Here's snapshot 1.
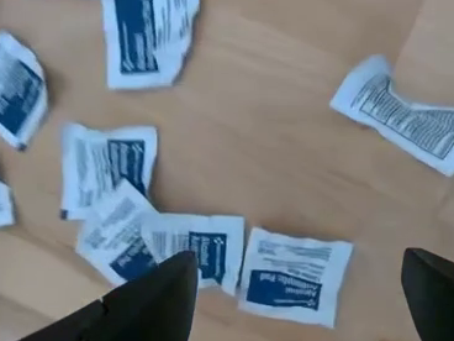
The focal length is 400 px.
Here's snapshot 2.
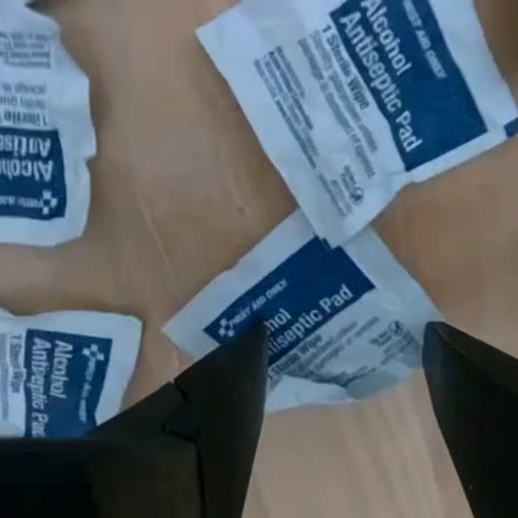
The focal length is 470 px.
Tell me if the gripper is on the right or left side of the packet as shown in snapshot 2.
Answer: right
